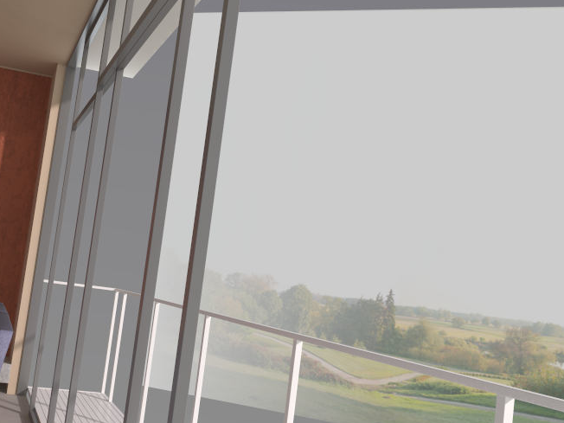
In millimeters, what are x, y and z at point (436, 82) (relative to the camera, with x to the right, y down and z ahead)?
(4599, -3858, 23398)

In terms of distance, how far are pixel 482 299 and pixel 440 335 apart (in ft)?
5.05

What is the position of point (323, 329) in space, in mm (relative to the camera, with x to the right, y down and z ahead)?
(1231, 3560, 23370)

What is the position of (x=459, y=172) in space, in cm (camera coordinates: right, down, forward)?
(516, -113, 2284)

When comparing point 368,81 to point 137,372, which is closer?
point 137,372

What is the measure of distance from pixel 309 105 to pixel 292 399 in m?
21.7

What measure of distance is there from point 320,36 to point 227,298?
29.1 feet

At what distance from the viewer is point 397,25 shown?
24010 millimetres

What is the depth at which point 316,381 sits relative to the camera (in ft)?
76.2

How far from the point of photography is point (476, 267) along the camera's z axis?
22.3 m

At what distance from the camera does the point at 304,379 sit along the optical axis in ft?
76.6

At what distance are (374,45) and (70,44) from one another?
18530 millimetres

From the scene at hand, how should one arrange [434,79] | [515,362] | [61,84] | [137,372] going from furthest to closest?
[434,79]
[515,362]
[61,84]
[137,372]

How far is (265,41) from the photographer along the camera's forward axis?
25.3m

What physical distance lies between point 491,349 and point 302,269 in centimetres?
592

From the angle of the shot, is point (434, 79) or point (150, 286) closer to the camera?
point (150, 286)

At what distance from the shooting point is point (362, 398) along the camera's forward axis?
22746 mm

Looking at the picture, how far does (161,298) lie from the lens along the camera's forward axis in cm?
2510

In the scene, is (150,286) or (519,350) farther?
(519,350)

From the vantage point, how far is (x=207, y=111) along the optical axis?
25.5 meters

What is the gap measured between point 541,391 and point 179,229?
1188 cm

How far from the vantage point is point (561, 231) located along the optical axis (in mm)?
21805

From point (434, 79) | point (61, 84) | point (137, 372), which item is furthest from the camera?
point (434, 79)
